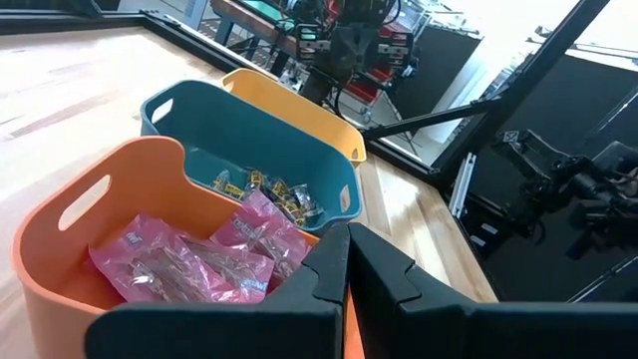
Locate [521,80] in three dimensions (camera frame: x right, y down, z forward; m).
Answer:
(0.411, -0.209, 0.653)

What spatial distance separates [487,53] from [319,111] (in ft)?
13.120

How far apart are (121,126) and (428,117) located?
0.584 meters

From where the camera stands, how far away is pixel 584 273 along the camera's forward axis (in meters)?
0.725

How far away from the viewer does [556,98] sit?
235.4 centimetres

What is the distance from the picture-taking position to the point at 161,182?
0.769 feet

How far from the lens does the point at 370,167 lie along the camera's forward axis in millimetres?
660

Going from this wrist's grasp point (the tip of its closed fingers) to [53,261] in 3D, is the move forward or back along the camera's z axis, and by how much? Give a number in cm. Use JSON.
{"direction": "forward", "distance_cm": 5.4}

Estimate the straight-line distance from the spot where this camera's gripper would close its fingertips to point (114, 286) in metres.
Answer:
0.158

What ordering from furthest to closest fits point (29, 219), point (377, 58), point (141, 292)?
point (377, 58)
point (141, 292)
point (29, 219)

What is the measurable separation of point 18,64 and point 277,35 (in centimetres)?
147.5

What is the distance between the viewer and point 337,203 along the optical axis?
0.363m

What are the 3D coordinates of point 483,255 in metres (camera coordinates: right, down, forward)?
(0.421, 0.190, 0.829)

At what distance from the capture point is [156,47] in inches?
23.14

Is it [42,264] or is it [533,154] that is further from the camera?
[533,154]

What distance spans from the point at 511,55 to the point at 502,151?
3632 mm

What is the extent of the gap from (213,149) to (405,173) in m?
0.491

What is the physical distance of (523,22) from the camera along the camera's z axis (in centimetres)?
351.3

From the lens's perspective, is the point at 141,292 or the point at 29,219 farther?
the point at 141,292

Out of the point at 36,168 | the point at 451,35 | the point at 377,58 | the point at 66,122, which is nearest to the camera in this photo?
the point at 36,168

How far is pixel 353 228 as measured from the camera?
0.099 meters

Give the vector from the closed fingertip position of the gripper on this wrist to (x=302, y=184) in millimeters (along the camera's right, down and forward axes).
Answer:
(-33, -16, 303)

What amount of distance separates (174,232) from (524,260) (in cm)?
84.8

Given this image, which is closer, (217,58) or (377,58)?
(377,58)

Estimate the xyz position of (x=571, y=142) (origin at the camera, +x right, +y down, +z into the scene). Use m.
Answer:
(1.738, -0.279, 2.213)

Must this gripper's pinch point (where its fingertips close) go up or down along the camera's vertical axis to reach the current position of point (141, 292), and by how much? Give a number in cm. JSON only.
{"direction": "down", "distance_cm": 4.6}

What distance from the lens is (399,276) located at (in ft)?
0.223
